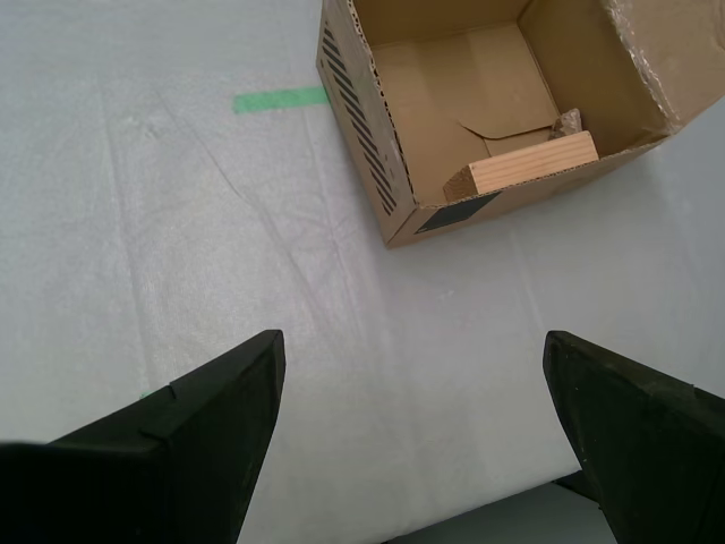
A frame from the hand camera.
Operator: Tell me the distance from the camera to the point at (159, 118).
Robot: 355mm
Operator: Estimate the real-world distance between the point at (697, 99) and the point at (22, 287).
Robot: 502mm
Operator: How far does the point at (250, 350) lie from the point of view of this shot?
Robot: 91mm
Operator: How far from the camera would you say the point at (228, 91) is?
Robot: 373mm
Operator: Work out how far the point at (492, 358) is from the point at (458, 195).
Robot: 138mm
